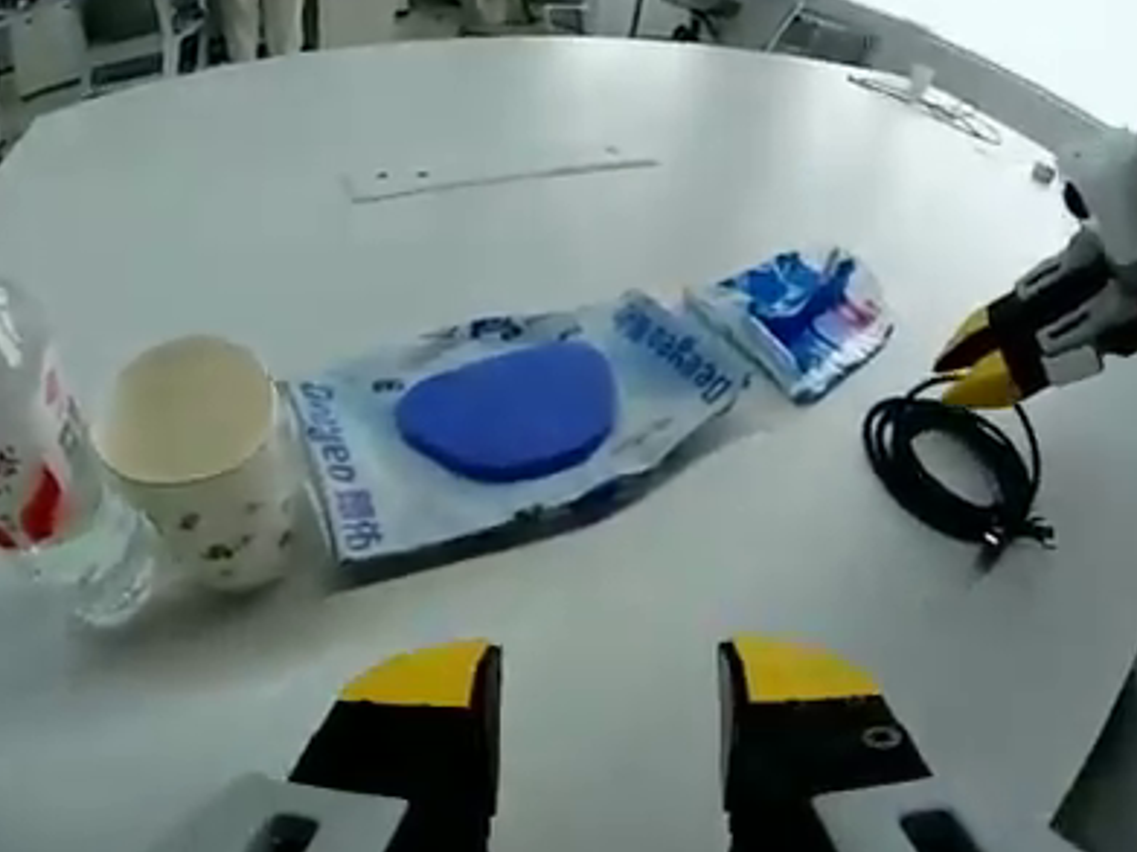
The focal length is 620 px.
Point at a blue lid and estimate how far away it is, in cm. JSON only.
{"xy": [507, 411], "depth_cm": 27.7}
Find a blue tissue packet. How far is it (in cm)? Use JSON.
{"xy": [798, 318], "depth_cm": 36.5}
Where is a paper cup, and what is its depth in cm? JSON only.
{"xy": [202, 455], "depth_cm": 16.1}
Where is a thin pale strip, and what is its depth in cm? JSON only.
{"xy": [504, 178], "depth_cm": 49.2}
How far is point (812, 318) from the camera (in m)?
0.380
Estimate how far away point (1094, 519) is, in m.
0.293
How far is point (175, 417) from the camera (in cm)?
16.7
